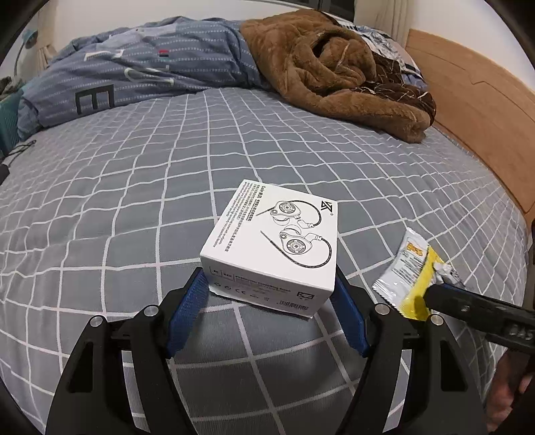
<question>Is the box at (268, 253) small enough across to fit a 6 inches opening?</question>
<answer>yes</answer>
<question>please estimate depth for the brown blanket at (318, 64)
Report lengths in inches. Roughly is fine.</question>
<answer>Roughly 17 inches from the viewpoint.</answer>
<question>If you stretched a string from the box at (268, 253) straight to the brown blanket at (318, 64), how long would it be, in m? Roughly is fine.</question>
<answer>approx 0.56 metres</answer>
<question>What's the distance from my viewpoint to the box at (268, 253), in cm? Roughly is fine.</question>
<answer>Approximately 10 centimetres.</answer>
